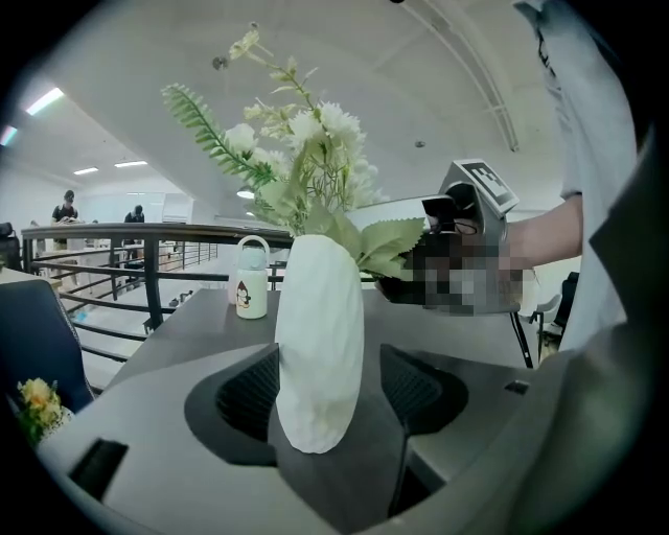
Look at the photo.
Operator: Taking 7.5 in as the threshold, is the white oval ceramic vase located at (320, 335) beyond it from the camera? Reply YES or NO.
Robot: NO
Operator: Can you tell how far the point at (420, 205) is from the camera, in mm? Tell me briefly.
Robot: Relative to the camera, the point at (420, 205) sits at a depth of 111 mm.
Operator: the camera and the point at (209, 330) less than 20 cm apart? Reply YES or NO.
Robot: NO
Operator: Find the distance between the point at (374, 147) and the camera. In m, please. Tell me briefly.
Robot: From where the picture was taken, the point at (374, 147) is about 3.143 m away.
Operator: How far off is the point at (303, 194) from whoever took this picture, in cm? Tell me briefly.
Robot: The estimated depth of the point at (303, 194) from the camera is 12.0 cm.
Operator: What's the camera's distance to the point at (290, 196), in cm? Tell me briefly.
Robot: The point at (290, 196) appears at a camera distance of 11.3 cm.
